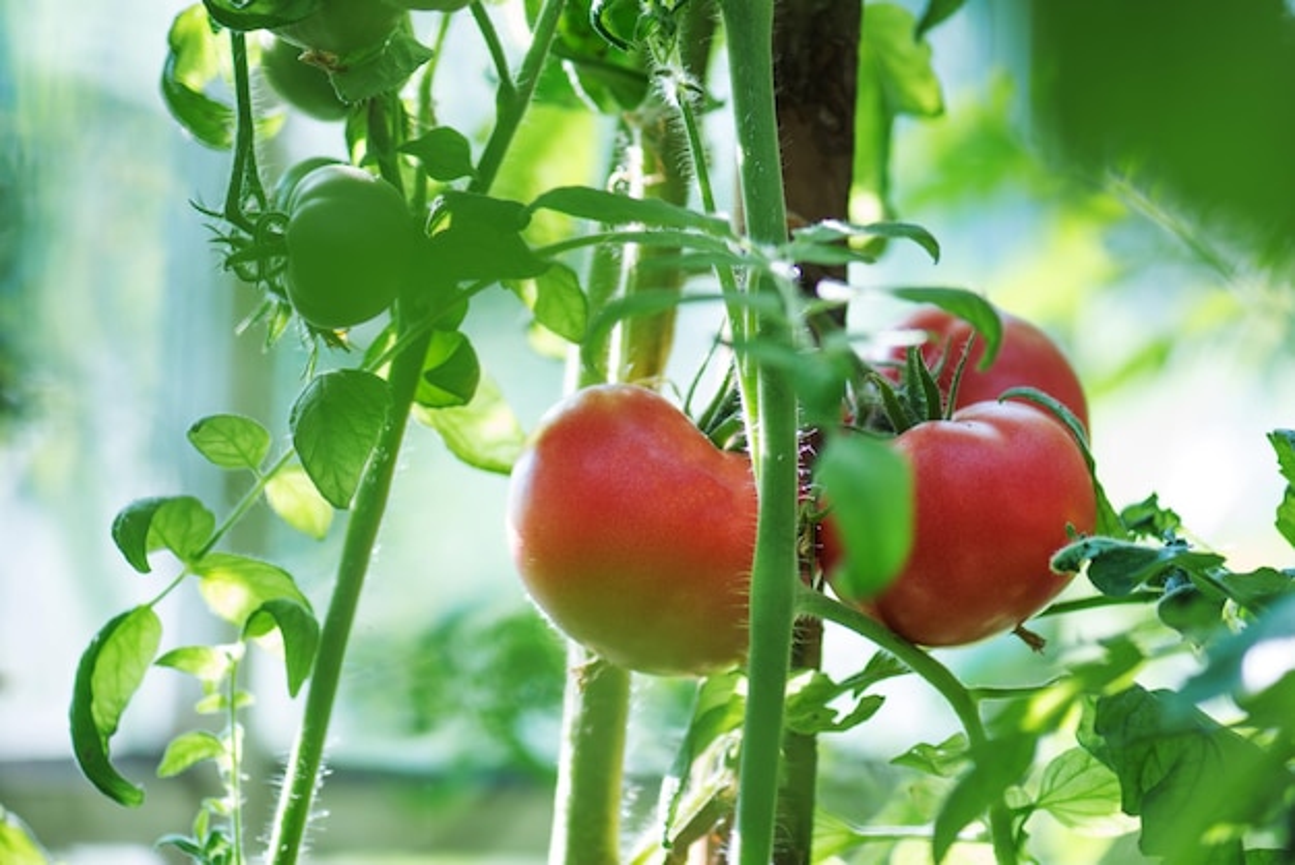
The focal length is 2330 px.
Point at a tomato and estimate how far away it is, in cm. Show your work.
Position in the image: (636, 532)
Edge pixels: (567, 398), (706, 671)
Apparent span = √((706 - 567)² + (671 - 398)²) = 306 px
True span ≈ 8.9 cm
Distance = focal length · true span / apparent span = 2330 · 8.9 / 306 = 67.8 cm
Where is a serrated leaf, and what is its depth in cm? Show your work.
Position in the image: (627, 210)
Edge pixels: (532, 201), (731, 230)
Apparent span = √((731 - 532)² + (230 - 201)²) = 201 px
True span ≈ 5.0 cm
Distance = focal length · true span / apparent span = 2330 · 5.0 / 201 = 58.0 cm
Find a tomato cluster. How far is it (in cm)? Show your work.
Position in the image: (696, 510)
Edge pixels: (514, 547), (1093, 489)
Apparent span = √((1093 - 514)² + (547 - 489)²) = 582 px
True span ≈ 16.9 cm
Distance = focal length · true span / apparent span = 2330 · 16.9 / 582 = 67.7 cm
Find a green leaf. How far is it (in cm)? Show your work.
Position in the image: (110, 696)
Edge pixels: (100, 791), (127, 611)
Apparent span = √((127 - 100)² + (791 - 611)²) = 182 px
True span ≈ 5.5 cm
Distance = focal length · true span / apparent span = 2330 · 5.5 / 182 = 70.4 cm
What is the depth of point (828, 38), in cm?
79.9
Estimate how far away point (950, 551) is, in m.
0.664
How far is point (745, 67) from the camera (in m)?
0.595
